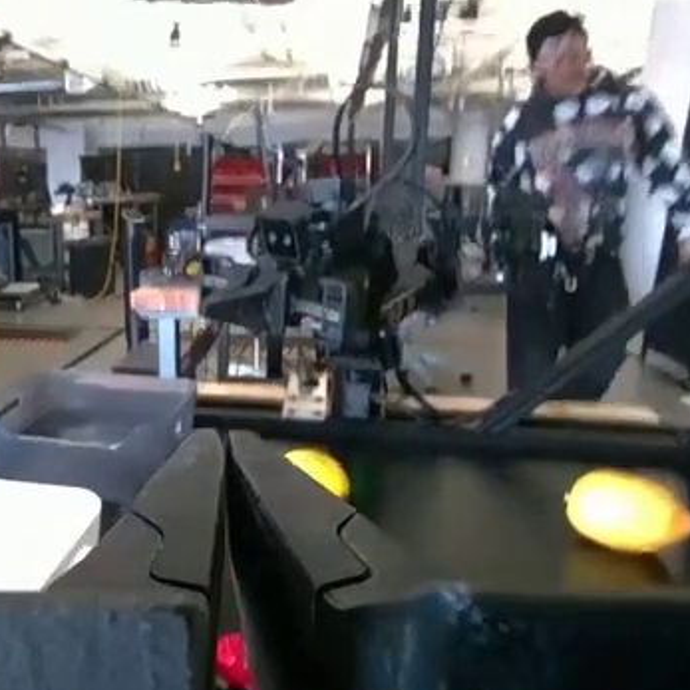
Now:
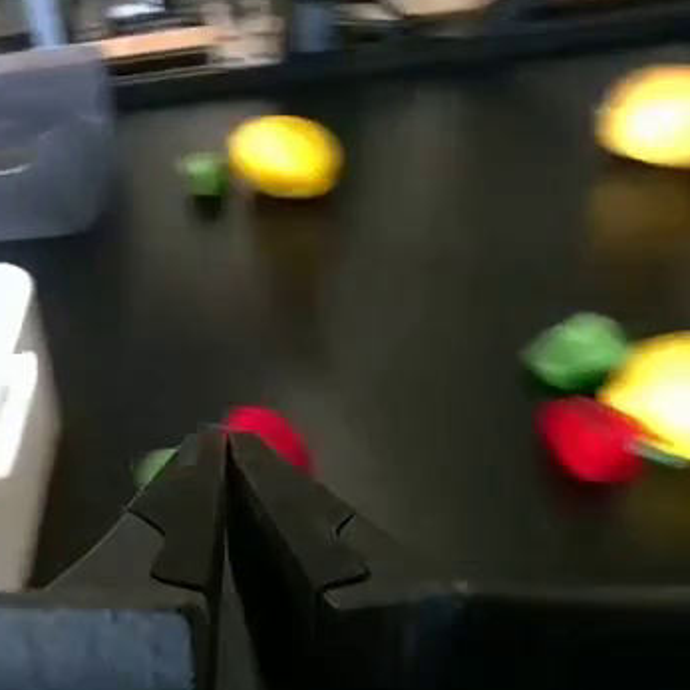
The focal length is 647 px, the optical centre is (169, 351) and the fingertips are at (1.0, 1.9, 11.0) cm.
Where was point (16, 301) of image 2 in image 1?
[90, 511]
